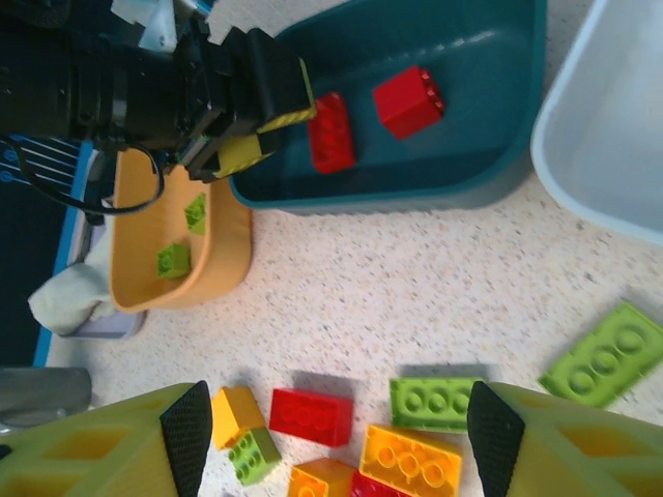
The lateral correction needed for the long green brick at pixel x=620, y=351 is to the right.
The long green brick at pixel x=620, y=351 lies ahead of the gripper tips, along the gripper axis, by 3.8 inches.
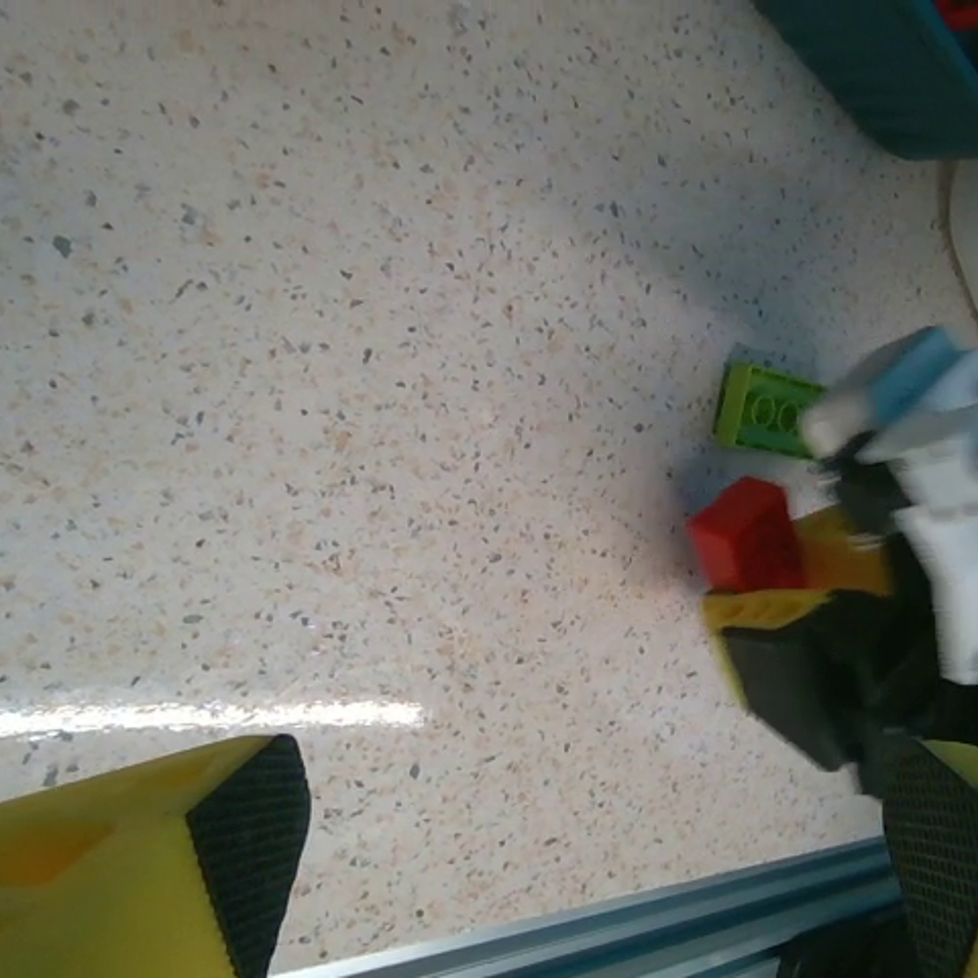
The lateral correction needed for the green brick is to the right.
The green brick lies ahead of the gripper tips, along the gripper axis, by 8.8 inches.
